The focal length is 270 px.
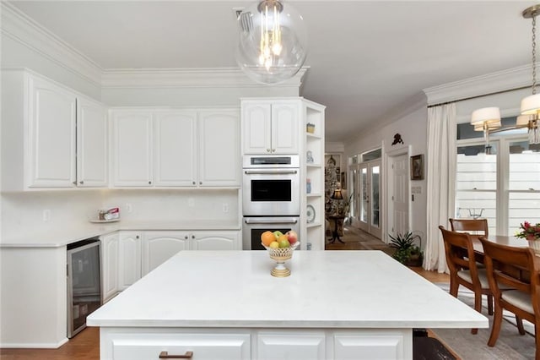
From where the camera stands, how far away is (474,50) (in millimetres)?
2930

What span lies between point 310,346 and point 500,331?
8.15 ft

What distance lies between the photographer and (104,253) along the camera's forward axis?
278 cm

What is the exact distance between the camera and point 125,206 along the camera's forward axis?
360cm

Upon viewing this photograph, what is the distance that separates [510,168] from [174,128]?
4.44m

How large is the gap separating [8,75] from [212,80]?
1.98 meters

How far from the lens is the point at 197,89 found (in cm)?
357

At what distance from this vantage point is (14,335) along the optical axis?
86.2 inches

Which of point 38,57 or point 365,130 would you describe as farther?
point 365,130

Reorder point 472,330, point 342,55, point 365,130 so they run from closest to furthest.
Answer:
point 472,330 < point 342,55 < point 365,130

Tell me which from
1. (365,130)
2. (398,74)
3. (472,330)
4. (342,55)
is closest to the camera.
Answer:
(472,330)

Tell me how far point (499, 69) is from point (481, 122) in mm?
1649

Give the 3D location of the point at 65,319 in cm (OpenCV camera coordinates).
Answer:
(-174, 119, 227)

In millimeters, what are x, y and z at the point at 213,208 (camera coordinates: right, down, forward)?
(-770, 382, 3604)

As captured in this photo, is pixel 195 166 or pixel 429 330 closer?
pixel 429 330

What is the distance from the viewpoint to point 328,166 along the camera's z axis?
9.10 metres

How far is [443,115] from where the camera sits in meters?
3.99

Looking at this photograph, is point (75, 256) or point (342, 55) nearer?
point (75, 256)

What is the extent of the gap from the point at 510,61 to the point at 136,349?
14.8 feet

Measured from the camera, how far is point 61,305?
2227 mm

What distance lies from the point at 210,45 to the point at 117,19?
85cm

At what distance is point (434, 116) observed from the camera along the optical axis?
4.08 metres

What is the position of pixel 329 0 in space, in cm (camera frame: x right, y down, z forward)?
(47, -143, 213)
